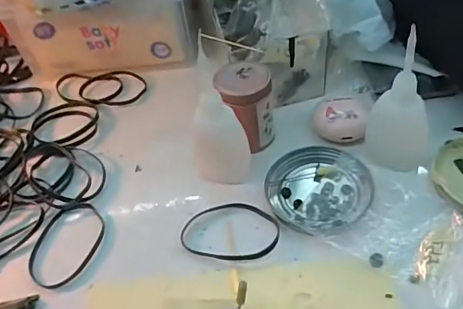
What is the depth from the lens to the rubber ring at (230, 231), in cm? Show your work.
Opposite edges: (180, 232), (280, 232)
True size across the line of sight ≈ 7.2 cm
Size in the image = 280 − 180 = 100 px
Focal length ≈ 450 px
Depth = focal length × true size ÷ size in the image = 450 × 7.2 ÷ 100 = 32.4 cm
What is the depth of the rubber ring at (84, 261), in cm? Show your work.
Opposite edges: (94, 207), (37, 285)
True size across the line of sight ≈ 7.0 cm
Size in the image = √((94 − 37)² + (285 − 207)²) = 97 px
Depth = focal length × true size ÷ size in the image = 450 × 7.0 ÷ 97 = 32.5 cm
